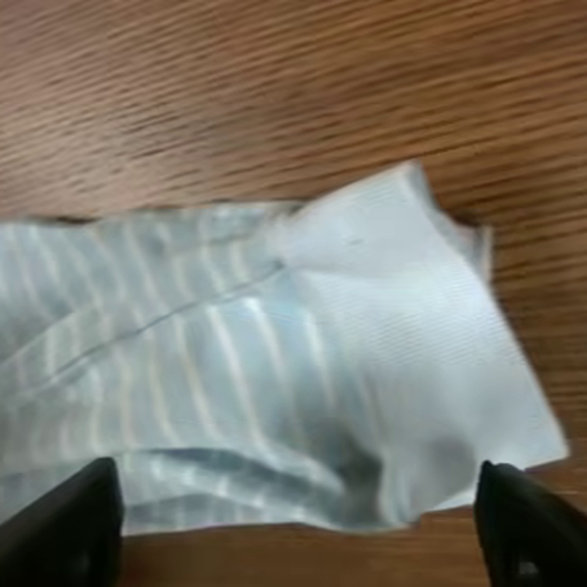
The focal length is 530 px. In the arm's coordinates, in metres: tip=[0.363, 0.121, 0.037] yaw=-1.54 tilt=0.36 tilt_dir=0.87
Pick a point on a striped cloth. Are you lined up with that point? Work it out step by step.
Striped cloth: pixel (256, 348)
Where the gripper would land: (355, 400)
Offset right in the picture ≈ -0.027 m
Offset up in the picture ≈ 0.011 m
Picture right, in the arm's axes = (cos(yaw), sin(yaw)) = (cos(-1.54), sin(-1.54)) = (0.031, -1.000)
Picture up, in the arm's axes = (-sin(yaw), cos(yaw)) = (1.000, 0.031)
Move = offset right × picture right + offset up × picture up = -0.027 × (0.031, -1.000) + 0.011 × (1.000, 0.031) = (0.010, 0.027) m
Goal = tip + move = (0.363, 0.121) + (0.010, 0.027) = (0.373, 0.148) m
Distance to move = √(0.010² + 0.027²) = 0.029 m
Lined up (within 0.02 m)? 0.029 ≥ 0.02, so no
